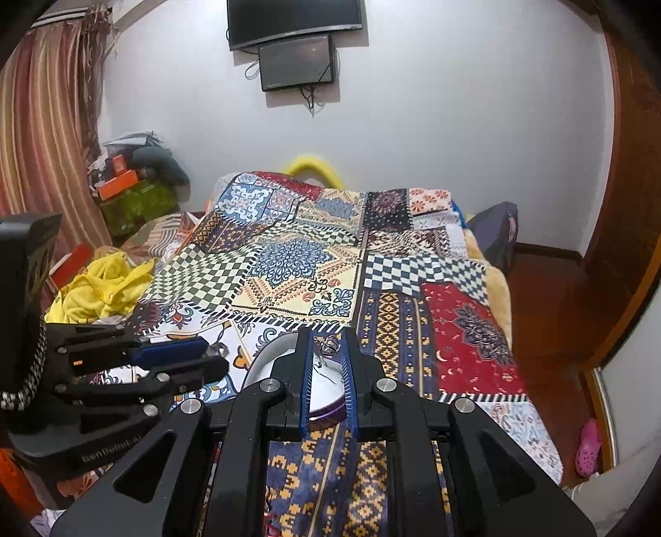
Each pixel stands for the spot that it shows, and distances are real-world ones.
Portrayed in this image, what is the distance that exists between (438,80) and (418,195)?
0.856 metres

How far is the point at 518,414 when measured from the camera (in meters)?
0.167

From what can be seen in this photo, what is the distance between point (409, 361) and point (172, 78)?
194.9cm

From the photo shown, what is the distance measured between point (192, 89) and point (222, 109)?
293 millimetres

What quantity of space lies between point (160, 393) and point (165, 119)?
1923 mm

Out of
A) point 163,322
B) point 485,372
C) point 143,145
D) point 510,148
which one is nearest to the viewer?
point 485,372

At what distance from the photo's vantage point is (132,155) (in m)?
1.160

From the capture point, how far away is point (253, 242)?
0.513m

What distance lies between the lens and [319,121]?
3.959 ft

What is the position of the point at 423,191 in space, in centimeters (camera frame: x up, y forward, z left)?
(24.1, 68.6, -30.0)

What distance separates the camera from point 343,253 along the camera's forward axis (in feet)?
1.330

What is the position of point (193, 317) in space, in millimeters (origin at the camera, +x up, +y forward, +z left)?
(-61, 318, 178)

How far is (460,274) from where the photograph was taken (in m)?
0.407

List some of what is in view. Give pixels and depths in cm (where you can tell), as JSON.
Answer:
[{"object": "screen", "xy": [296, 62], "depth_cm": 95.9}, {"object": "small silver pendant", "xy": [329, 346], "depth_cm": 25.9}, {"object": "pink shoe", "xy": [589, 446]}]

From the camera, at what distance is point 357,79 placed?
1023mm

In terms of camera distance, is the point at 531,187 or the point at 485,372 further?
the point at 531,187

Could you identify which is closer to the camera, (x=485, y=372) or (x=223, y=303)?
(x=485, y=372)

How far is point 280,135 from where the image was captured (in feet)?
4.234
